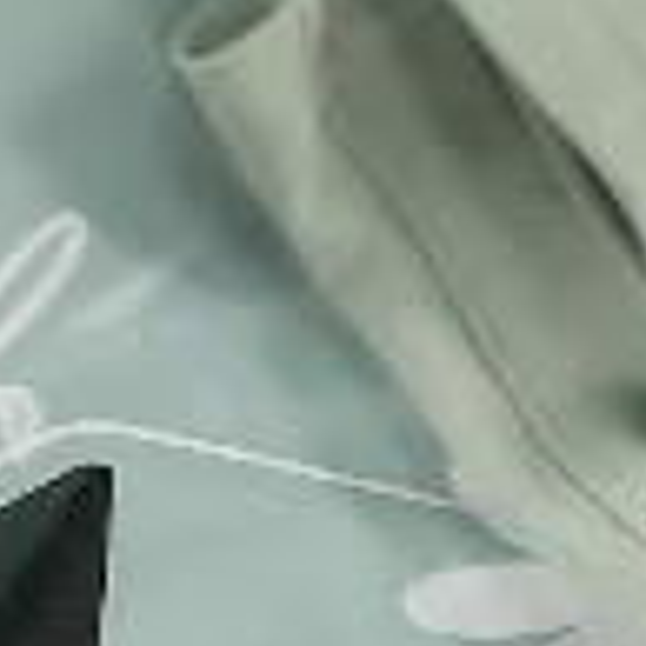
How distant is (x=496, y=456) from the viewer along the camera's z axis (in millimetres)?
243

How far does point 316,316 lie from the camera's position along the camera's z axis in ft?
0.745

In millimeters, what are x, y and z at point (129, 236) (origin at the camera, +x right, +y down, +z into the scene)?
(-26, -12, 214)

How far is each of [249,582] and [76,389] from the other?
0.134 ft

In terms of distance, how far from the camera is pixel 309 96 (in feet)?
0.689

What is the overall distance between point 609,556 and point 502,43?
0.306 feet

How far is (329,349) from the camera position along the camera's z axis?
0.229 metres

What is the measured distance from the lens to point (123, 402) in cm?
22.0

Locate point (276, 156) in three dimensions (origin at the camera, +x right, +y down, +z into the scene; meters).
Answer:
(-0.006, -0.022, 0.210)

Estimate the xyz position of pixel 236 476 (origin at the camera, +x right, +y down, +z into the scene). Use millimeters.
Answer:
(-12, 22, 230)

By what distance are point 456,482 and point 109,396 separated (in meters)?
0.056

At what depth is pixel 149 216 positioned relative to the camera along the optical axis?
0.214 metres

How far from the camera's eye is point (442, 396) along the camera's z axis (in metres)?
0.236

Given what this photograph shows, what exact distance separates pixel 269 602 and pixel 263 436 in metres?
0.026

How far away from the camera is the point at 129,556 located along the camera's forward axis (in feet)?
0.745

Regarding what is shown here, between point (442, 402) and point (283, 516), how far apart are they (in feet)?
0.094

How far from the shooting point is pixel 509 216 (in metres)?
0.231

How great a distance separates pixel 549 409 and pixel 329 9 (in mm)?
72
